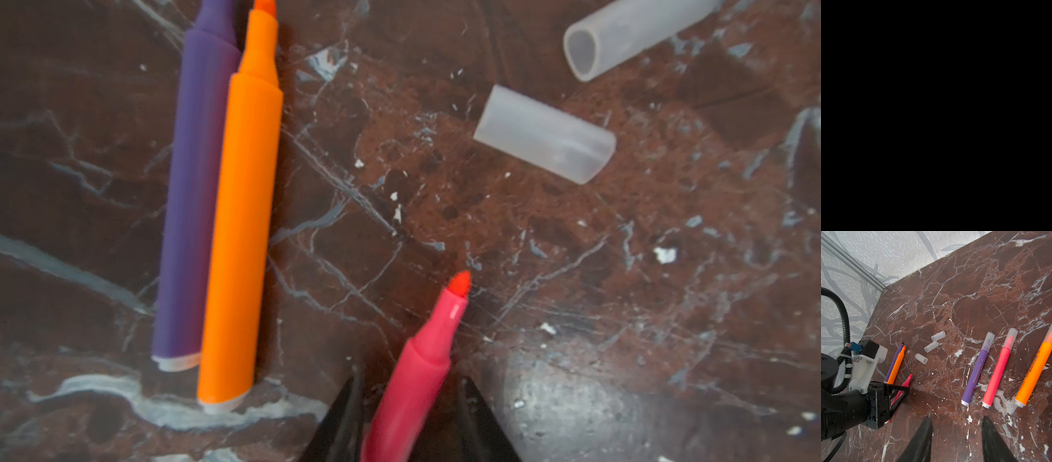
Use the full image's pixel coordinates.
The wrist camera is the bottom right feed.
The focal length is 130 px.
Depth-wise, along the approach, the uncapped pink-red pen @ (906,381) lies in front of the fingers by 20.1 centimeters.
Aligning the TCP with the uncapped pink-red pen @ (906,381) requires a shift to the left.
